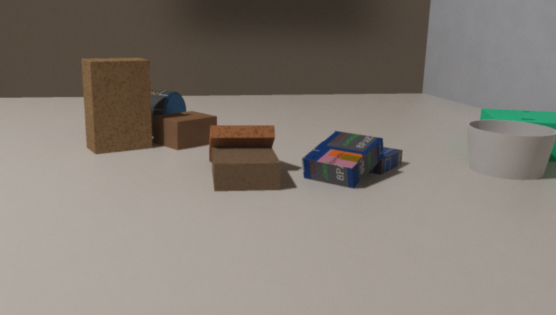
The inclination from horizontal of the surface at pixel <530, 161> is 81 deg.
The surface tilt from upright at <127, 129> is 0 deg.
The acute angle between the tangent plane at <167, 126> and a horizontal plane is 90 deg.
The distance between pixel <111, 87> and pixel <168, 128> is 10.4cm.
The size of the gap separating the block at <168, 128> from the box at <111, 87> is 1.4cm.
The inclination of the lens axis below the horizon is 14 deg.
